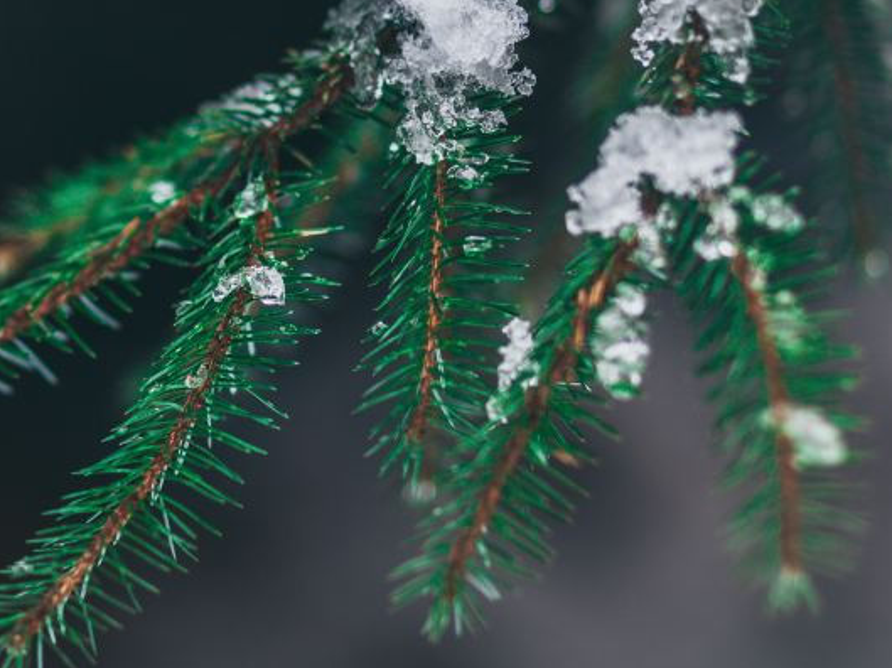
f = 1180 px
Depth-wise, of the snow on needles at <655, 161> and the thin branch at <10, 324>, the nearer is the snow on needles.
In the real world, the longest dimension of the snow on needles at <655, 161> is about 31 mm.
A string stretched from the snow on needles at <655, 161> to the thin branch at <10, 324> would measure 114 mm.
